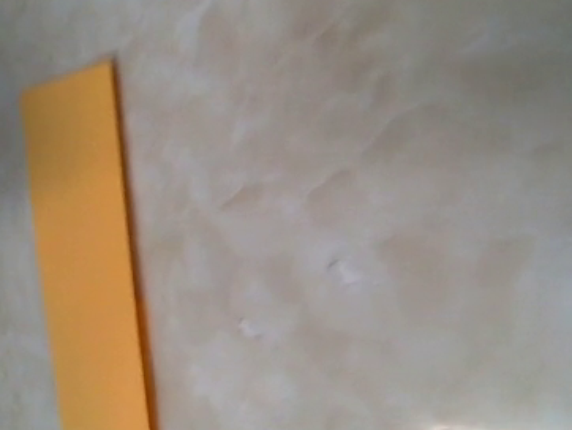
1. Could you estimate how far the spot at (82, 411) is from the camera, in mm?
316 mm
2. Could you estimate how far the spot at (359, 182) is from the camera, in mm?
176 mm
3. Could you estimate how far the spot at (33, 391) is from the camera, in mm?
362 mm
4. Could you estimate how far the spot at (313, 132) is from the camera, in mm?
185 mm
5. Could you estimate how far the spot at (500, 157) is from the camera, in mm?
146 mm
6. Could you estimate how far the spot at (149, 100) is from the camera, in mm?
241 mm
